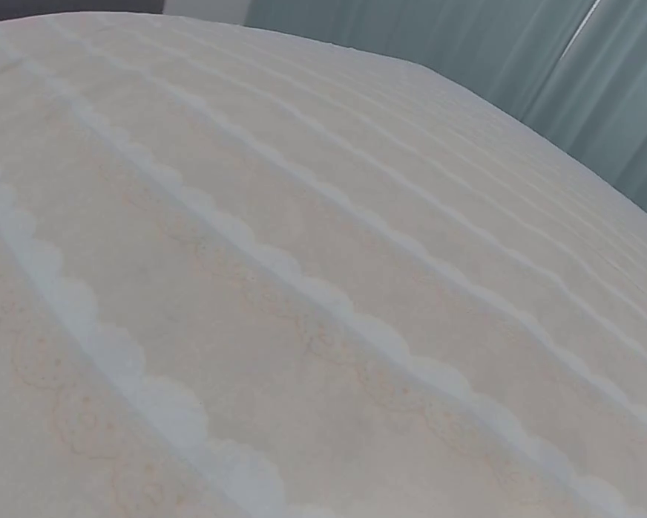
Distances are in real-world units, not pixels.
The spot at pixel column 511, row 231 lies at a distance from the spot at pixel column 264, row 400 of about 9.6 inches.
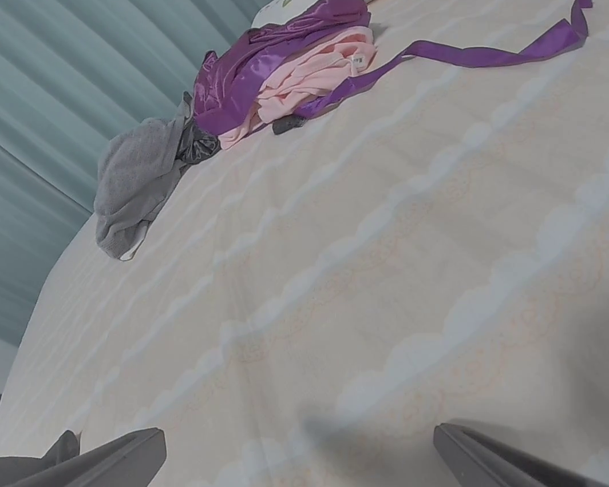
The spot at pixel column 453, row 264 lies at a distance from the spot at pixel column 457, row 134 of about 3.7 inches.
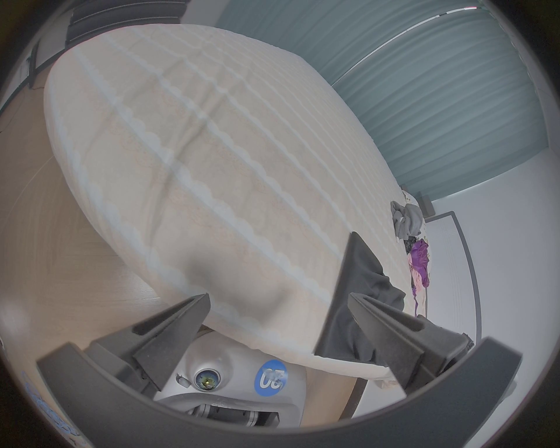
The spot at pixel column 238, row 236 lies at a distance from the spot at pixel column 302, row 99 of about 17.5 inches.
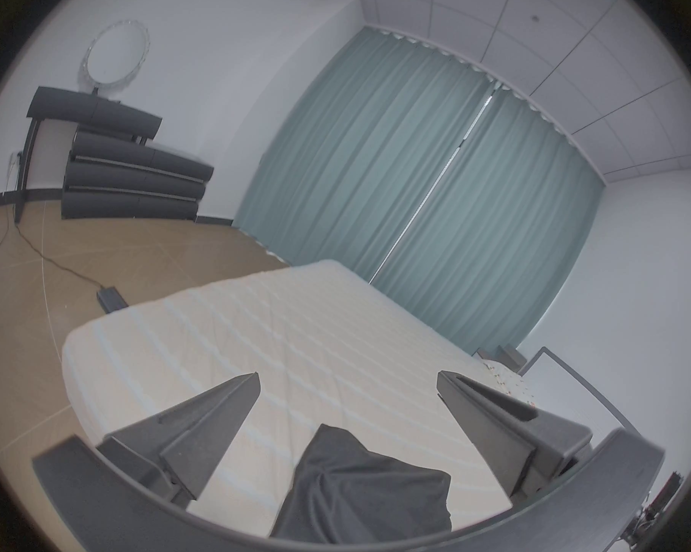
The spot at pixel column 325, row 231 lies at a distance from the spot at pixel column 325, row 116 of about 46.9 inches.
